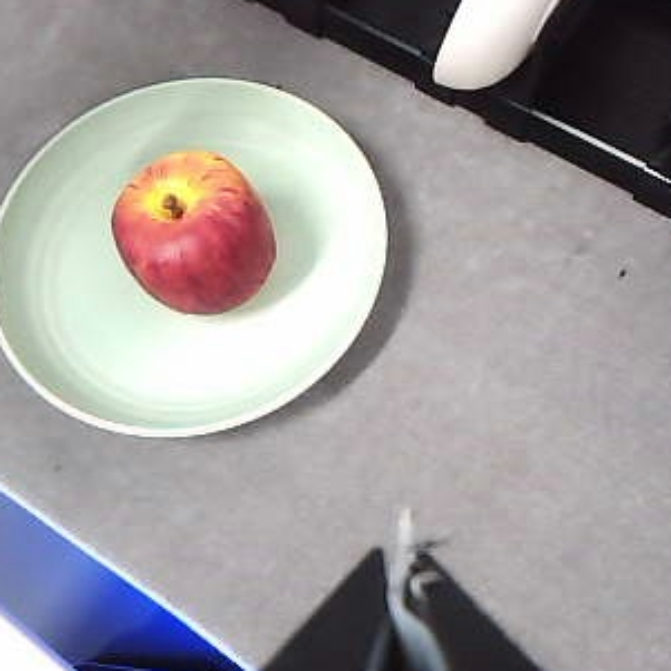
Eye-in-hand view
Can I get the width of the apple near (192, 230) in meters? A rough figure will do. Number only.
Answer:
0.07
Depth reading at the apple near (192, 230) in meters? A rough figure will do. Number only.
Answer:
0.45
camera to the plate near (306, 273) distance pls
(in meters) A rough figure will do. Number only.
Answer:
0.51
